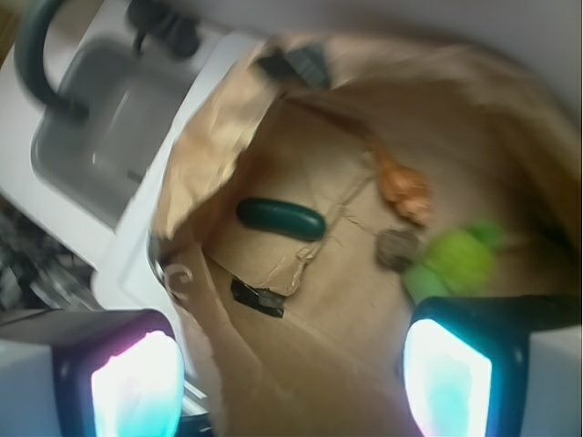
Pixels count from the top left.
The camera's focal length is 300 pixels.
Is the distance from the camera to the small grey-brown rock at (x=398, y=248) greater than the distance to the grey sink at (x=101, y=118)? no
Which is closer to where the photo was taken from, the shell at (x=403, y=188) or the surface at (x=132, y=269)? That's the shell at (x=403, y=188).
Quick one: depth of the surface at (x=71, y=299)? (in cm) Its depth is about 28.8 cm.
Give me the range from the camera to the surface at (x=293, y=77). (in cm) Maybe 13.8 cm.
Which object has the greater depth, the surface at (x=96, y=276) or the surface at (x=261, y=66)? Looks like the surface at (x=96, y=276).
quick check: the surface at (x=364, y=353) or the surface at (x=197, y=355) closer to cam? Looks like the surface at (x=197, y=355).
